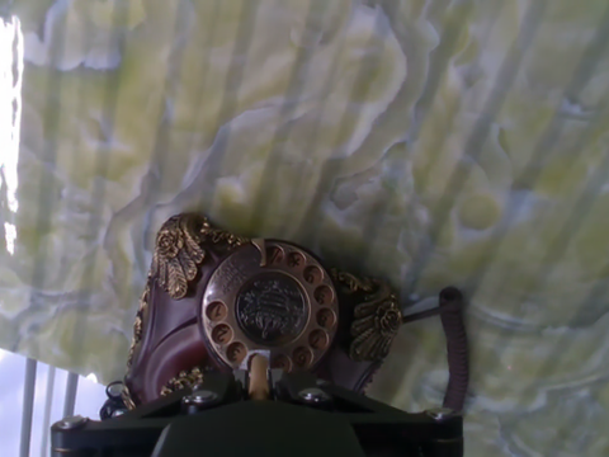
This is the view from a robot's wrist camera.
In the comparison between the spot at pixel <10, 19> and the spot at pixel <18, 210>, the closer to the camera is the spot at pixel <10, 19>.
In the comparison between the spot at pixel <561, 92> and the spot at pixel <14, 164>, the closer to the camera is the spot at pixel <561, 92>.
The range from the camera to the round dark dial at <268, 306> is 34.3 cm.
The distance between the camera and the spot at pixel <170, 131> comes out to 38.9 cm.
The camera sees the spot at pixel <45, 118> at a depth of 39.5 cm.
